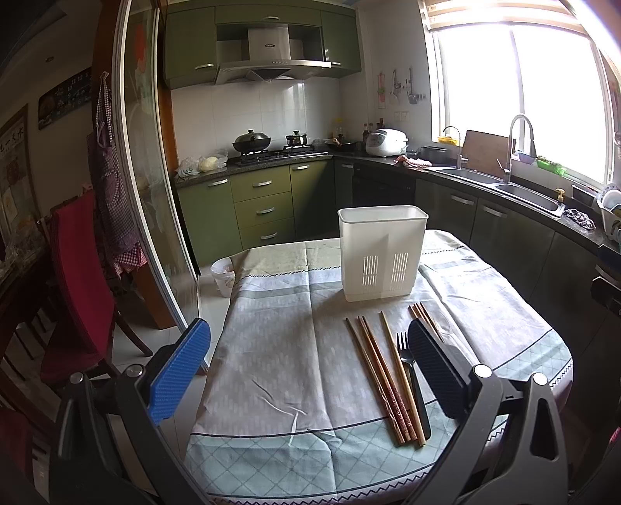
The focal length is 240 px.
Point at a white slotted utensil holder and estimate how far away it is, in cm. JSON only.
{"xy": [382, 252], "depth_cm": 37.5}
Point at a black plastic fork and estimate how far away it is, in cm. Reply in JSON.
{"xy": [411, 377], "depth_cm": 27.7}
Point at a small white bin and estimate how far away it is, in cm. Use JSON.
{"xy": [223, 276], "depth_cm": 152.5}
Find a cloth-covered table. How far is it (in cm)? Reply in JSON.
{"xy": [279, 349], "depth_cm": 34.6}
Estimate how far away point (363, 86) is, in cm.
184.2
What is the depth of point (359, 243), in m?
0.365
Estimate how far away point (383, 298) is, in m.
0.429
